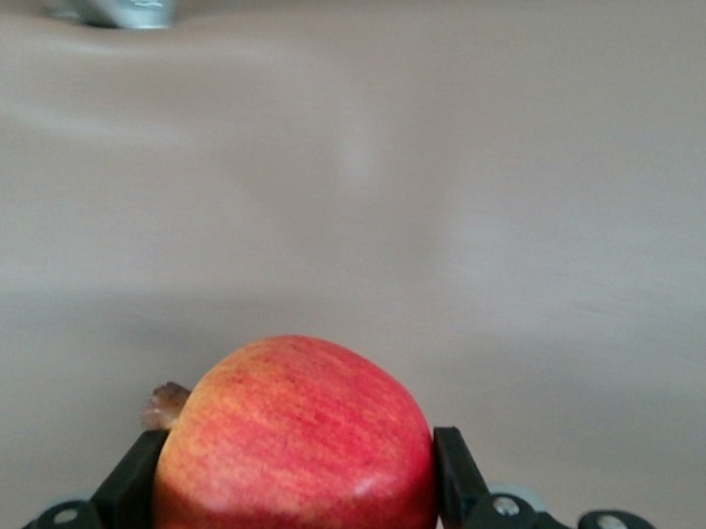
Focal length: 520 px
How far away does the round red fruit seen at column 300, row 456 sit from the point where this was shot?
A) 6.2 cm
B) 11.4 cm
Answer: B
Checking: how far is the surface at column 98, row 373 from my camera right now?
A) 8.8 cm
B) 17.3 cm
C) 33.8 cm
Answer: C
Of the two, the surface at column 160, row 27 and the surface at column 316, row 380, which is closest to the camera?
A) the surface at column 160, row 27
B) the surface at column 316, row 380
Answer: B
